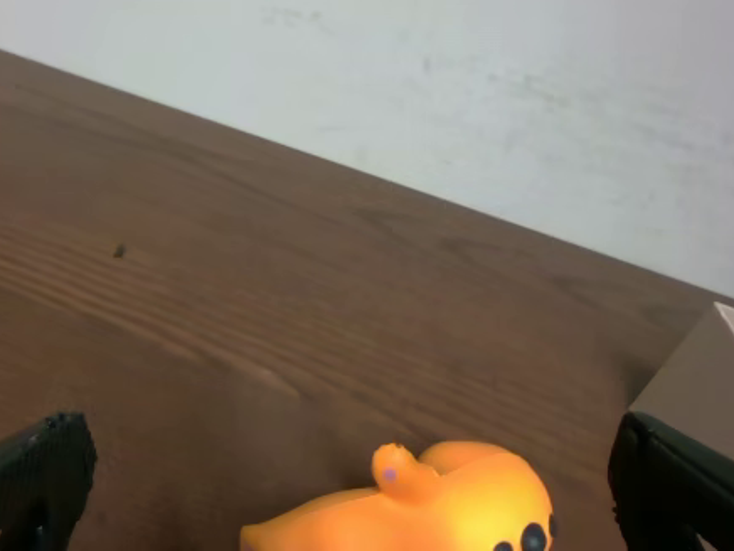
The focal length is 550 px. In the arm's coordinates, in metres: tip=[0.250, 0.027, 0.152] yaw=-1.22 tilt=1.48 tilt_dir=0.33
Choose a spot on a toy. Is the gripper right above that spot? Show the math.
Toy: pixel (457, 501)
Going straight down, the gripper lands: below the image
Gap right in the image ~ 0.075 m
Gap up in the image ~ 0.065 m
Image right, in the arm's axes = (cos(yaw), sin(yaw)) = (cos(-1.22), sin(-1.22)) = (0.344, -0.939)
Image up, in the arm's axes = (-sin(yaw), cos(yaw)) = (0.939, 0.344)
Move = gap right * image right + gap up * image up = 0.075 * (0.344, -0.939) + 0.065 * (0.939, 0.344) = (0.087, -0.048) m
Goal = tip + move = (0.250, 0.027) + (0.087, -0.048) = (0.337, -0.021) m
Length of the move = sqrt(0.087**2 + (-0.048)**2) = 0.099 m
Lined up (within 0.02 m)? 0.099 >= 0.02, so no
